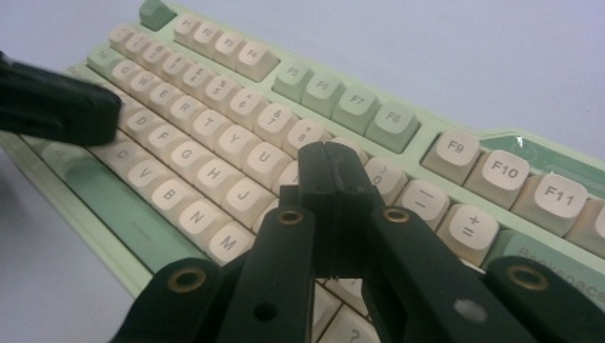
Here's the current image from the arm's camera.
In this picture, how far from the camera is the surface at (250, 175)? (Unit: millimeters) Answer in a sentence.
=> In camera coordinates, the surface at (250, 175) has a depth of 141 millimeters.
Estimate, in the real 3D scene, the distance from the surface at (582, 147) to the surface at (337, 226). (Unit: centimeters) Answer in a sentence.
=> The segment joining the surface at (582, 147) and the surface at (337, 226) has a length of 16.4 centimeters.
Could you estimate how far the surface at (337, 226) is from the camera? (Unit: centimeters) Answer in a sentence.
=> The z-distance from the camera to the surface at (337, 226) is 7.7 centimeters.
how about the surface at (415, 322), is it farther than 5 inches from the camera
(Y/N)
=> N
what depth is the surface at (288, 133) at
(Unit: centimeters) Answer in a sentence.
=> Along the camera's viewing axis, the surface at (288, 133) is 14.5 centimeters out.
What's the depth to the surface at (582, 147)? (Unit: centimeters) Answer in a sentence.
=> Along the camera's viewing axis, the surface at (582, 147) is 16.2 centimeters out.
